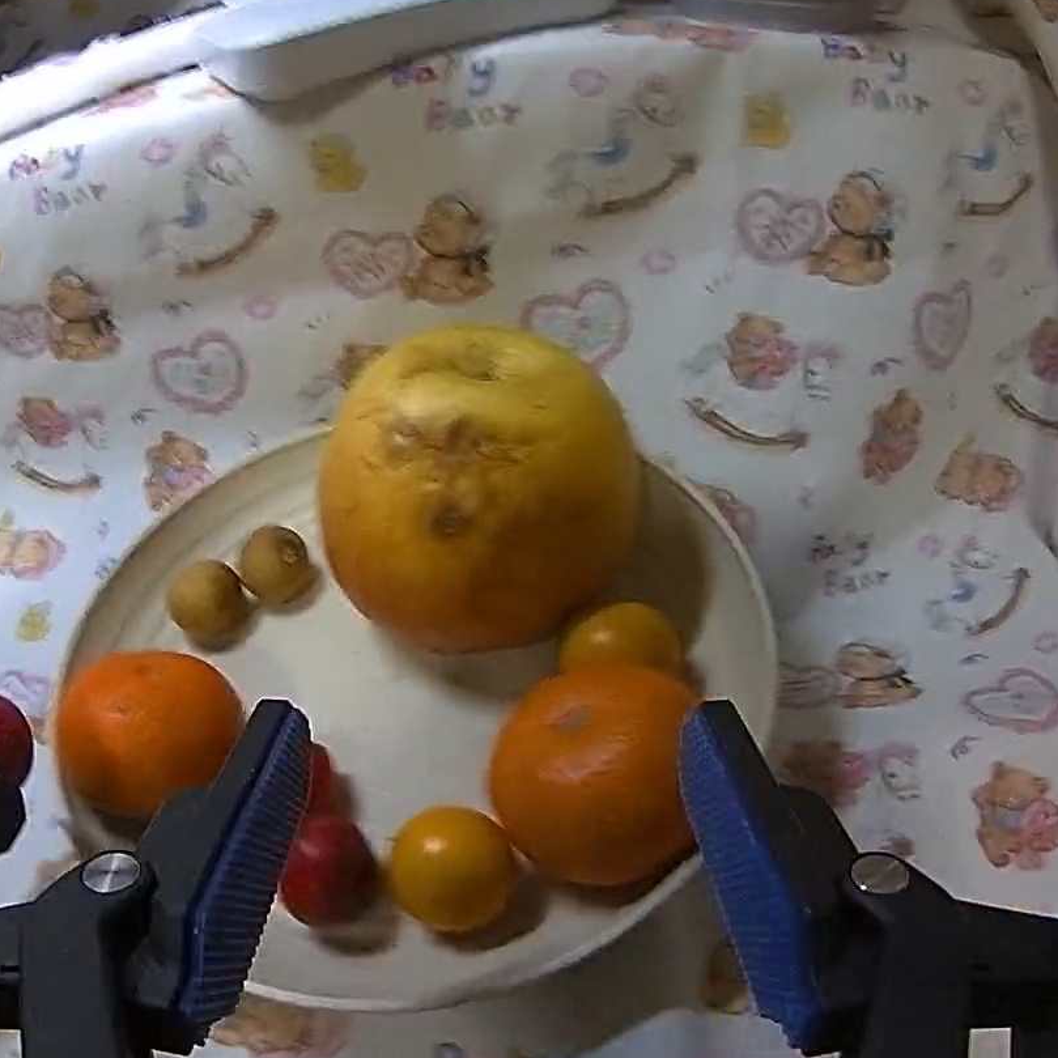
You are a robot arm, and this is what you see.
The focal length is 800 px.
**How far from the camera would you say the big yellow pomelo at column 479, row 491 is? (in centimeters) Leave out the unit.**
17.9

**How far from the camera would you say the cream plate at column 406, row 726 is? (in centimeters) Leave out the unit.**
20.7

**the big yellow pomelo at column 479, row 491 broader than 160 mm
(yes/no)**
no

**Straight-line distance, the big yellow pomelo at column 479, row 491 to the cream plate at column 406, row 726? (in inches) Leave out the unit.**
2.8

